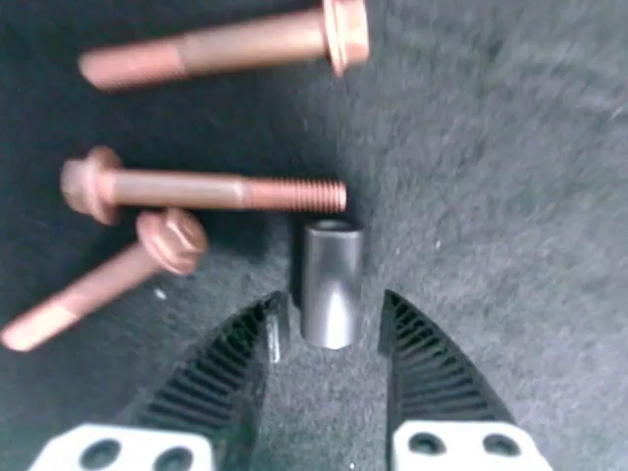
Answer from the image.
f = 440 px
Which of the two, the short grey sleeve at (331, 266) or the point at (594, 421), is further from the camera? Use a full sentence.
Out of the short grey sleeve at (331, 266) and the point at (594, 421), the one further from the camera is the point at (594, 421).

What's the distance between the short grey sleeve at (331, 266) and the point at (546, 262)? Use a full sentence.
Between the short grey sleeve at (331, 266) and the point at (546, 262), the distance is 6.7 cm.

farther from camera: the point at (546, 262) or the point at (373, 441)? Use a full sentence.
Given the point at (546, 262) and the point at (373, 441), the farther one from the lens is the point at (373, 441).

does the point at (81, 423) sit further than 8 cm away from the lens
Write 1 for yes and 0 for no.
1

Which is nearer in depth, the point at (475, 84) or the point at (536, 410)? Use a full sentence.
For the point at (475, 84) versus the point at (536, 410), closer to the camera is the point at (475, 84).

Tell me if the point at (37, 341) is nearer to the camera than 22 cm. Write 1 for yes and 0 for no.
1

